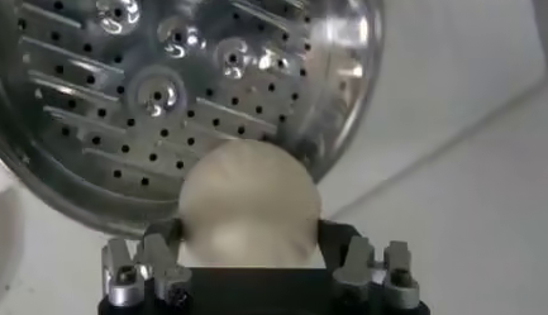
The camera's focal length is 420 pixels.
[request] Say the depth of pixel (367,157).
[reply] about 61.0 cm
[request] What's the distance from my viewpoint to pixel (228,39)?
[reply] about 34.4 cm
[request] Estimate depth: pixel (82,253).
[reply] about 48.5 cm
[request] Find the depth of pixel (446,5).
[reply] about 59.3 cm
